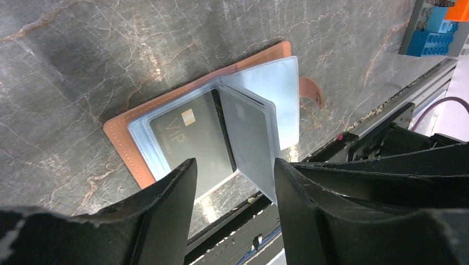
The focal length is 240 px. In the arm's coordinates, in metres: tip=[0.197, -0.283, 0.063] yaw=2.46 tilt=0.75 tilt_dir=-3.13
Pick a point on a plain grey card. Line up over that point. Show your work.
Plain grey card: pixel (249, 138)
Where the gripper would land: (199, 136)
Gap right in the image ≈ 0.024 m
Gap up in the image ≈ 0.003 m
Image right, in the arm's axes = (cos(yaw), sin(yaw)) = (cos(2.46), sin(2.46)) = (-0.777, 0.630)
Image up, in the arm's axes = (-sin(yaw), cos(yaw)) = (-0.630, -0.777)
Move = gap right × image right + gap up × image up = 0.024 × (-0.777, 0.630) + 0.003 × (-0.630, -0.777) = (-0.021, 0.013) m
Goal = tip + move = (0.197, -0.283) + (-0.021, 0.013) = (0.176, -0.270) m
Distance to move = √((-0.021)² + 0.013²) = 0.025 m
Already lined up (within 0.02 m)? 0.025 ≥ 0.02, so no
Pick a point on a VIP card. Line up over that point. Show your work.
VIP card: pixel (193, 138)
Where the gripper would land: (199, 136)
Gap right in the image ≈ -0.004 m
Gap up in the image ≈ -0.001 m
Image right, in the arm's axes = (cos(yaw), sin(yaw)) = (cos(2.46), sin(2.46)) = (-0.777, 0.630)
Image up, in the arm's axes = (-sin(yaw), cos(yaw)) = (-0.630, -0.777)
Move = gap right × image right + gap up × image up = -0.004 × (-0.777, 0.630) + (-0.001) × (-0.630, -0.777) = (0.004, -0.002) m
Goal = tip + move = (0.197, -0.283) + (0.004, -0.002) = (0.201, -0.285) m
Distance to move = √(0.004² + (-0.002)²) = 0.004 m
Already lined up (within 0.02 m)? 0.004 < 0.02, so yes
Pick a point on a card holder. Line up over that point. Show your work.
Card holder: pixel (121, 135)
Where the gripper would land: (199, 136)
Gap right in the image ≈ -0.053 m
Gap up in the image ≈ 0.014 m
Image right, in the arm's axes = (cos(yaw), sin(yaw)) = (cos(2.46), sin(2.46)) = (-0.777, 0.630)
Image up, in the arm's axes = (-sin(yaw), cos(yaw)) = (-0.630, -0.777)
Move = gap right × image right + gap up × image up = -0.053 × (-0.777, 0.630) + 0.014 × (-0.630, -0.777) = (0.032, -0.044) m
Goal = tip + move = (0.197, -0.283) + (0.032, -0.044) = (0.229, -0.327) m
Distance to move = √(0.032² + (-0.044)²) = 0.054 m
Already lined up (within 0.02 m)? 0.054 ≥ 0.02, so no
